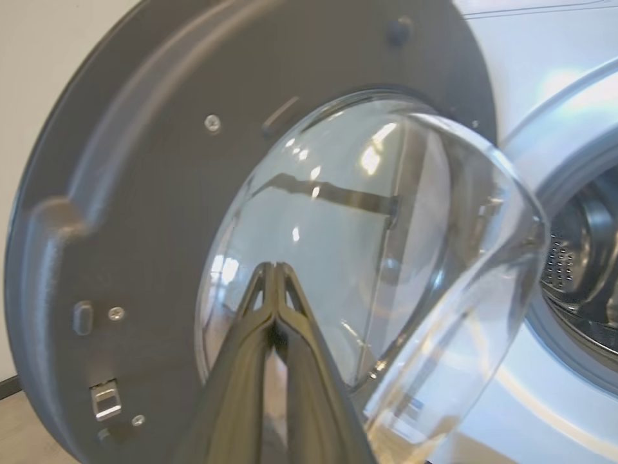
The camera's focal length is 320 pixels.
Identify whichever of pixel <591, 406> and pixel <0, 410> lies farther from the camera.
pixel <0, 410>
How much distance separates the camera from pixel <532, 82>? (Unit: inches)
13.9
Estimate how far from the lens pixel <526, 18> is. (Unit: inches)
13.2
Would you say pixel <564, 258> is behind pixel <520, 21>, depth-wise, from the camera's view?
yes
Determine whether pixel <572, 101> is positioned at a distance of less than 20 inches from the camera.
yes
